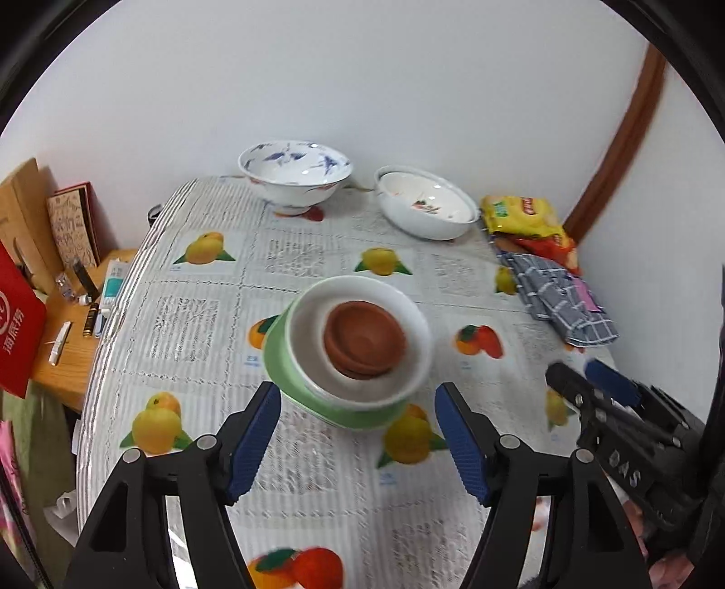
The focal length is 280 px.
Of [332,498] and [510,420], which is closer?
[332,498]

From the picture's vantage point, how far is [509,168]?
0.511 metres

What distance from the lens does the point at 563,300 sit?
1.206 ft

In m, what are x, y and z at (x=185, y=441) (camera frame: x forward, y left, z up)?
(0.198, 0.155, -0.113)

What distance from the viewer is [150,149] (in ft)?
1.192

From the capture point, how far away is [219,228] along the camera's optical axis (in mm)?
363

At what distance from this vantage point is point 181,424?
8.10 inches

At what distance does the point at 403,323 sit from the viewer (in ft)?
0.840

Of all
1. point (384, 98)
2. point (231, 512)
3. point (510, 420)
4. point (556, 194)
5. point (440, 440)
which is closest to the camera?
point (231, 512)

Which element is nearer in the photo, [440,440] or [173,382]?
[173,382]

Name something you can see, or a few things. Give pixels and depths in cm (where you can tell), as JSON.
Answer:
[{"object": "grey checked cloth", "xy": [562, 295]}, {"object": "green plate", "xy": [276, 357], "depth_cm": 23.4}, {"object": "blue-patterned bowl", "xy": [295, 174], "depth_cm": 45.1}, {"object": "red bag", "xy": [16, 326]}, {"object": "table", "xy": [190, 326], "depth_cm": 26.5}, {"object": "wide white bowl", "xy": [426, 204], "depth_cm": 51.9}]

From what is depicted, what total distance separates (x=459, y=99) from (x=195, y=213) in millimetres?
514

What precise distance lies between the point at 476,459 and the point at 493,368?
0.976 ft

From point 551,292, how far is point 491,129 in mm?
353

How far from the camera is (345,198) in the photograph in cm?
48.7

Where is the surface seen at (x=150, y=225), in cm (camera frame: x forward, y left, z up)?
(40.3, 39.4, 17.1)

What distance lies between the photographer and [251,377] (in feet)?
0.829

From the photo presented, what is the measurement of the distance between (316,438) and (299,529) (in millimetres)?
88
